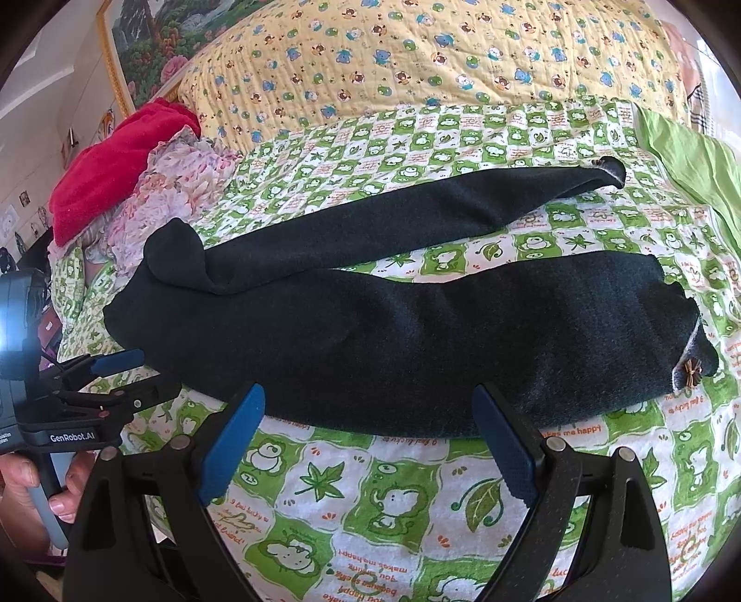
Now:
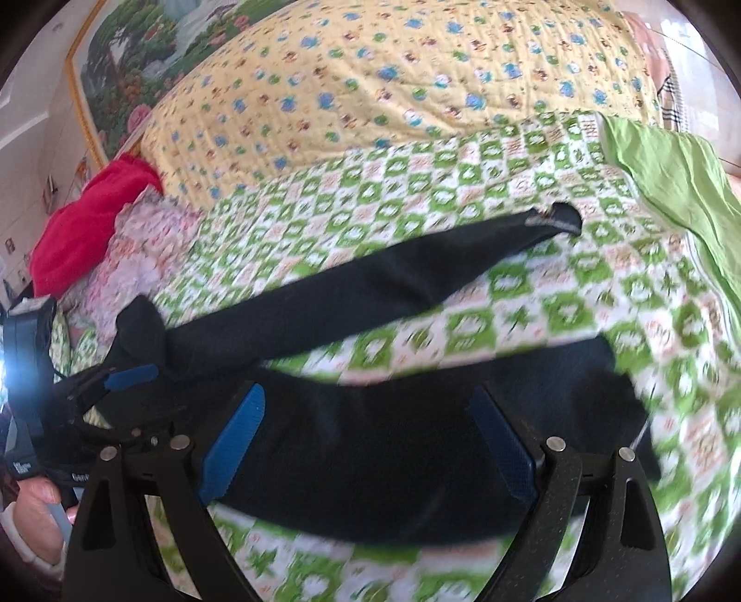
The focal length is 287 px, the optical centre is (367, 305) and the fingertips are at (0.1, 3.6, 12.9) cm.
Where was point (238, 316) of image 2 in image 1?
[291, 231]
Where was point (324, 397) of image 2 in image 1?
[399, 293]
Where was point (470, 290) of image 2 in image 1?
[531, 219]
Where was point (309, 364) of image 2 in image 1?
[377, 269]
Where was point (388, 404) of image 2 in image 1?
[470, 298]
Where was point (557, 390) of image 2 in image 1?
[624, 287]
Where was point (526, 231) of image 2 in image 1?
[580, 172]
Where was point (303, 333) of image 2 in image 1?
[366, 245]
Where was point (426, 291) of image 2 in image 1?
[493, 213]
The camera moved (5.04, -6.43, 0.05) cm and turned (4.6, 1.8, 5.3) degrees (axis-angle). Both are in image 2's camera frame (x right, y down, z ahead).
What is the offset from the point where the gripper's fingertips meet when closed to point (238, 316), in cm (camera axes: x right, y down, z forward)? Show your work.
Match in image 1: (291, 231)
Lens distortion: too large to triangulate
Depth ≈ 30.1 cm
Right of the camera ≈ -14.7 cm
Down from the camera ≈ 1.2 cm
Offset = (right, down, depth) − fingertips = (-14.7, 1.2, 30.1) − (0.1, 3.6, 12.9) = (-14.8, -2.4, 17.2) cm
If I closed now, would that point be between the fingertips? no
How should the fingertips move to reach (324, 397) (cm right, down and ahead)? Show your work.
Match in image 1: (399, 293)
Lens distortion: small
Without the rotation = (399, 293) rotated by (-4.6, -1.8, -5.3) degrees = (390, 314)
Shift in y = 314 − 397 = -83 px
Pixels from centre = 314 − 305 = 9 px
Depth = (focal length × move down − pixels from centre × move ahead) ÷ shift = (287 × (-6.43) − 9 × 0.05) ÷ (-83) = (-1845.41 − 0.45) ÷ (-83) = -1845.86 ÷ (-83) = 22.2 cm
Right of the camera ≈ -3.5 cm
Down from the camera ≈ 7.4 cm
Offset = (right, down, depth) − fingertips = (-3.5, 7.4, 22.2) − (0.1, 3.6, 12.9) = (-3.6, 3.8, 9.3) cm
If I closed now, would that point be between the fingertips? no
